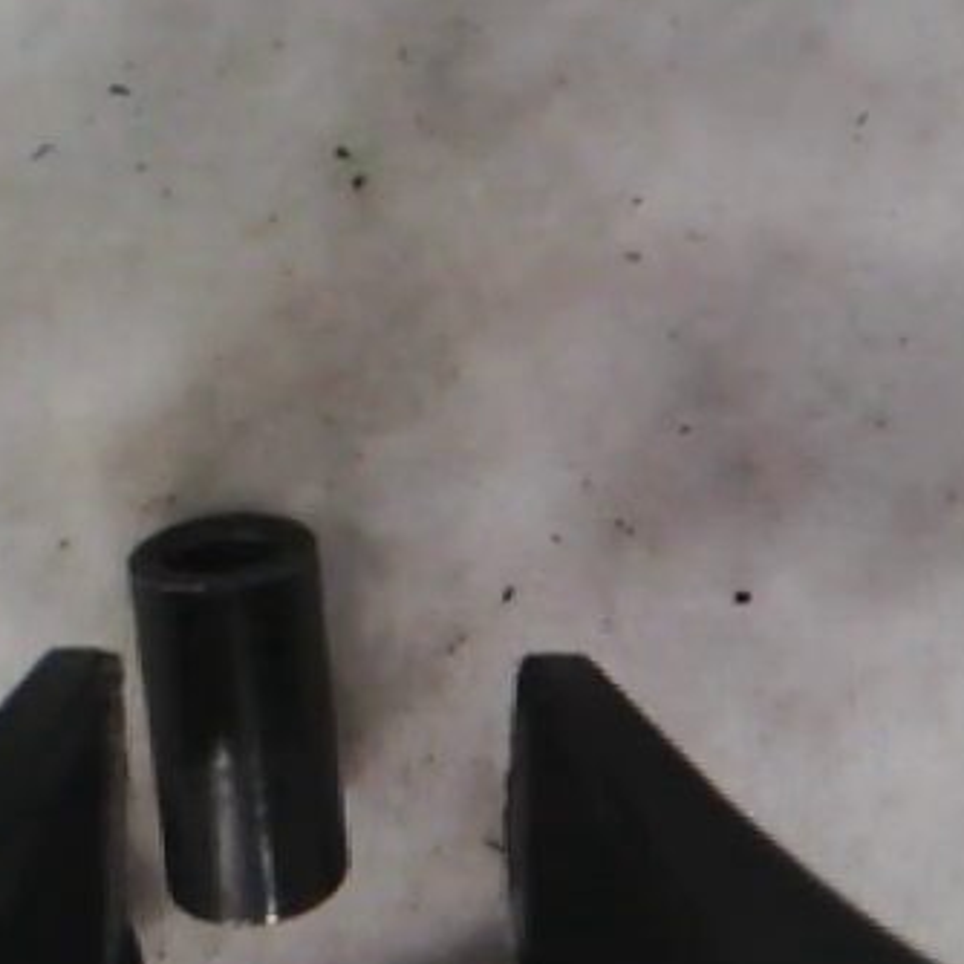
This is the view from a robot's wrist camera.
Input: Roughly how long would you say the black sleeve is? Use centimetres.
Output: About 4 centimeters.
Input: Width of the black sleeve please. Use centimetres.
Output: About 2 centimeters.
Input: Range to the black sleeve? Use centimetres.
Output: About 13 centimeters.
